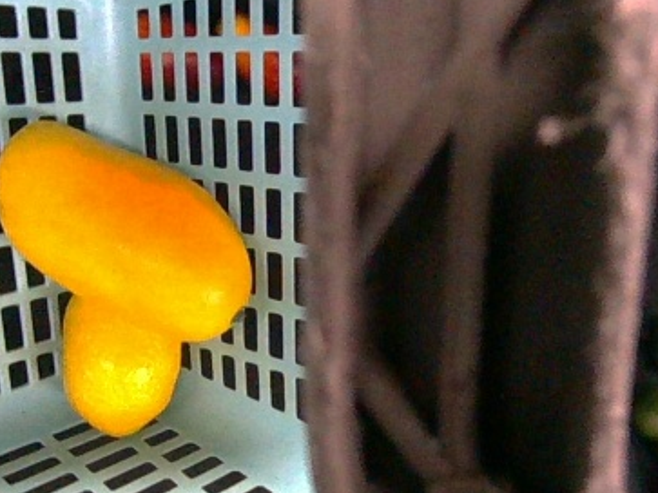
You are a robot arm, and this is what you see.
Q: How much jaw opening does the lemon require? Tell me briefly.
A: The lemon is approximately 5.2 centimetres in width.
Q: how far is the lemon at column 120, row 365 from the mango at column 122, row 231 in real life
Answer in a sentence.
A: Between the mango and the lemon, the distance is 6.4 centimetres.
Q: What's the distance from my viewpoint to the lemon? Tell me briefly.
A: From the lens, the lemon is about 30.7 centimetres away.
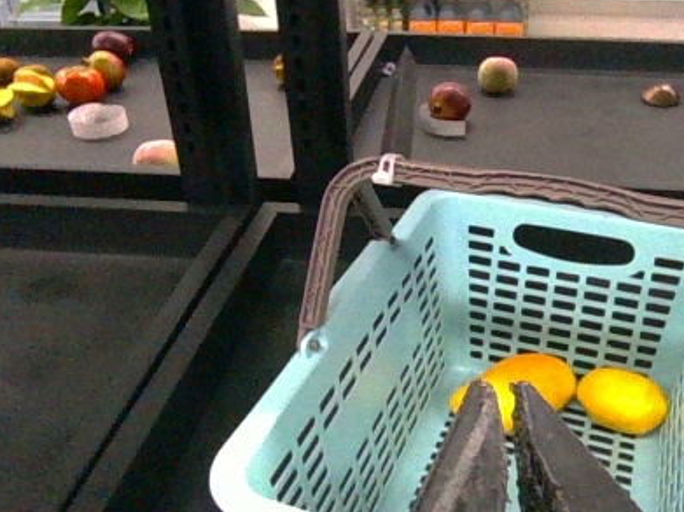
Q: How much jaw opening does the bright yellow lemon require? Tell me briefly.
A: The bright yellow lemon is approximately 5.5 centimetres in width.
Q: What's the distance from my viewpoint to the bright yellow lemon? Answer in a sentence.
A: From the lens, the bright yellow lemon is about 61.9 centimetres away.
